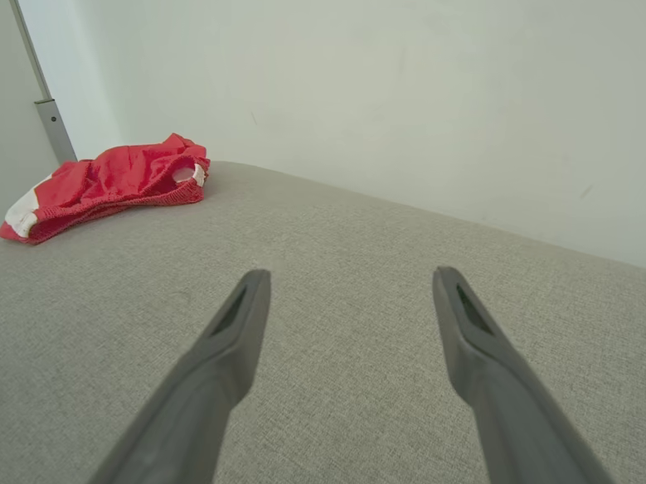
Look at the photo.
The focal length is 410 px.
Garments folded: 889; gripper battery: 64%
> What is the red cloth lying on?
a grey surface
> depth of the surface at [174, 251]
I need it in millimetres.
372 mm
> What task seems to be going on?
The gripper seems to be about to handle a piece of cloth.
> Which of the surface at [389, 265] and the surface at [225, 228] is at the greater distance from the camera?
the surface at [225, 228]
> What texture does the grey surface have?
fine woven, speckled fabric texture
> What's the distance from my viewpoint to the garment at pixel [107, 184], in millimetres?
492 mm
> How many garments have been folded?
889 garments have been folded.
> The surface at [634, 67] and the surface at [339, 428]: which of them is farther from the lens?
the surface at [634, 67]
